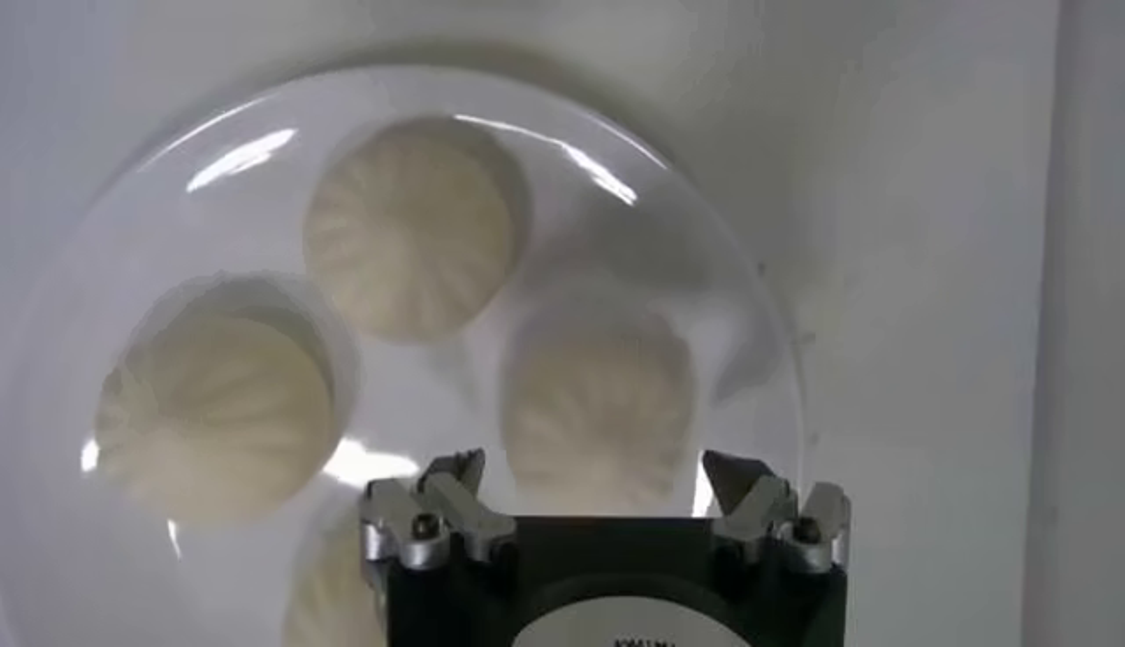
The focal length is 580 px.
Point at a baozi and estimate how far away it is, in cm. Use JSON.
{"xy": [213, 426], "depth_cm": 19.6}
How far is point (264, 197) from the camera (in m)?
0.23
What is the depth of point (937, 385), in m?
0.28
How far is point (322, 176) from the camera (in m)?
0.23
